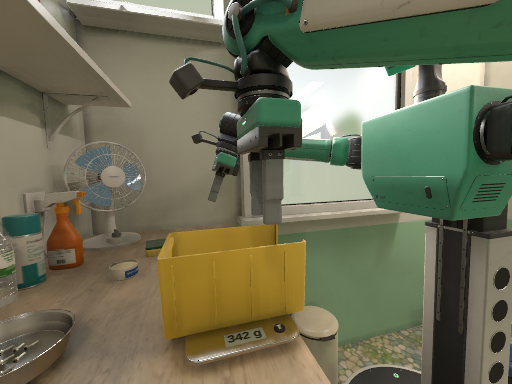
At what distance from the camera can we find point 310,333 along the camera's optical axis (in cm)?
108.0

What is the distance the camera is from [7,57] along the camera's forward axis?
52.6 cm

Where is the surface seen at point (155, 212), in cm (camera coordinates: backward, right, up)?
(-110.8, -51.4, -10.5)

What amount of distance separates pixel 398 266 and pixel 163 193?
5.354 feet

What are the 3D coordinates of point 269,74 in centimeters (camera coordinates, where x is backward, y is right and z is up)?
(-22.7, 1.4, 12.3)

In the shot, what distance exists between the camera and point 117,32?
3.323 feet

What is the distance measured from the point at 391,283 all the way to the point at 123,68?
6.800ft

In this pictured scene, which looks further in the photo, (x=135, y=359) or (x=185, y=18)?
(x=185, y=18)

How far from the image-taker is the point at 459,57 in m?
0.16

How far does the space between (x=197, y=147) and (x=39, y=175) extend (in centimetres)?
61.4

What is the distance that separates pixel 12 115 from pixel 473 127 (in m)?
1.16

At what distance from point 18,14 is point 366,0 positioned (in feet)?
1.93

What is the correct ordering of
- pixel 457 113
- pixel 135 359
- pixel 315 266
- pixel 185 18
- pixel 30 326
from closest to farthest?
pixel 135 359 < pixel 30 326 < pixel 457 113 < pixel 185 18 < pixel 315 266

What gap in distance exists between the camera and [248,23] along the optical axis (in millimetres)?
216

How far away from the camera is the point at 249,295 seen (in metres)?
0.35

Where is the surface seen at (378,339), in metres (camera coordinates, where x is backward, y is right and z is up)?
(-1.501, 0.848, -1.021)

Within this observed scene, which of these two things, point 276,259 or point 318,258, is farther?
point 318,258

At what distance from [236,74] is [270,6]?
68mm

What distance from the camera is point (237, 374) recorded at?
0.28m

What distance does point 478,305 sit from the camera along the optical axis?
627 mm

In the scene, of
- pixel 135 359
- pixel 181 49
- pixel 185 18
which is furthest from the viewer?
pixel 181 49

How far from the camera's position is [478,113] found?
0.46 metres
